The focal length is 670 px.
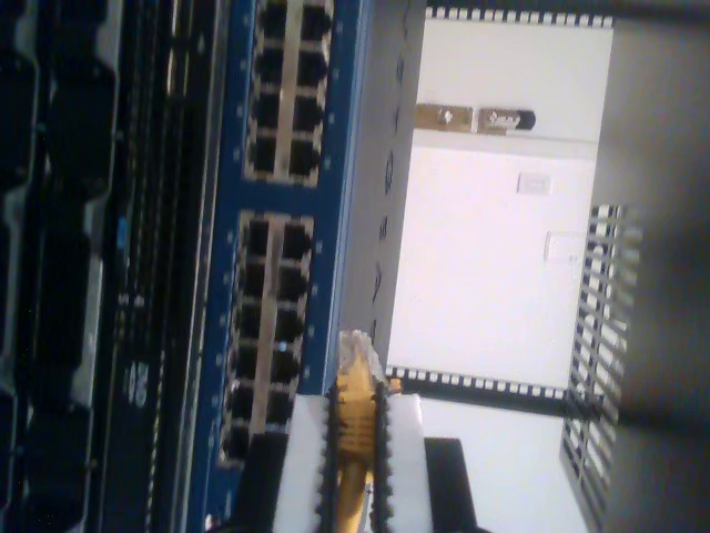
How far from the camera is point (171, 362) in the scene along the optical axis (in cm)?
23.0

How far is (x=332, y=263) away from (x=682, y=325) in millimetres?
213

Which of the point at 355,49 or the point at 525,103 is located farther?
the point at 525,103

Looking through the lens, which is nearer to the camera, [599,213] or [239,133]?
[239,133]

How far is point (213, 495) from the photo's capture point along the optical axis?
242mm

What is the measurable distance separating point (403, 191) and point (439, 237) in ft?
10.895

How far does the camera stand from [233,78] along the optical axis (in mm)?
228

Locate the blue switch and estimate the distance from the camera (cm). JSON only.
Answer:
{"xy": [350, 133], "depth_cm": 22.9}

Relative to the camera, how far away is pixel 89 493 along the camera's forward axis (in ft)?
0.772

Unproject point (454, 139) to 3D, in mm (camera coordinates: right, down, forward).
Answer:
(516, -704, 3834)

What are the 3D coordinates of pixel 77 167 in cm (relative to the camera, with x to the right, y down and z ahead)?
(-9.5, -3.2, 22.6)

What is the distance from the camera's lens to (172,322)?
22.9cm

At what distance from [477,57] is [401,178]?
384.5 centimetres

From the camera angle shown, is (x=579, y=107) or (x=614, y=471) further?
(x=579, y=107)

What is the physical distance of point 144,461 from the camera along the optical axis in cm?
23.3

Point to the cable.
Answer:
(353,416)

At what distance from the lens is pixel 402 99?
36.1cm

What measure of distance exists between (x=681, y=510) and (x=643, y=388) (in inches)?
3.61

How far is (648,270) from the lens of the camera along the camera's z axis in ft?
1.380
